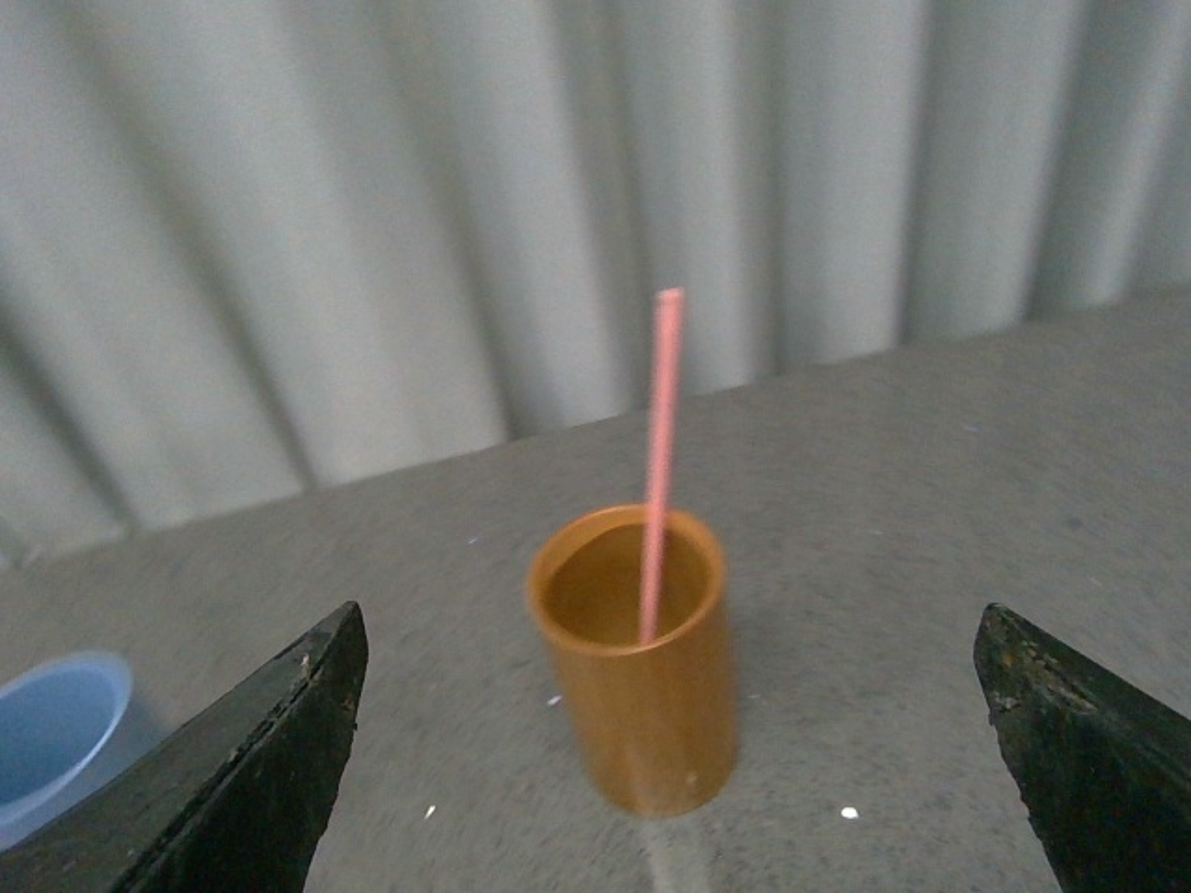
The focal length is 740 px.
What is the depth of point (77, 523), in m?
0.588
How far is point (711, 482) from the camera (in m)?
0.547
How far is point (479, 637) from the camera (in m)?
0.451
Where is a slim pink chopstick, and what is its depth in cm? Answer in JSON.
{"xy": [667, 317], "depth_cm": 25.8}
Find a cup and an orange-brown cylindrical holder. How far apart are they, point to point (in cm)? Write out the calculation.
Cup: at (114, 733), depth ≈ 29.0 cm
Orange-brown cylindrical holder: at (652, 707), depth ≈ 29.0 cm
Gap across the image ≈ 21.3 cm
Depth gap = 29.0 − 29.0 = 0.0 cm
Distance = √(gap across the image² + depth gap²) = √(21.3² + 0.0²) = 21.3 cm
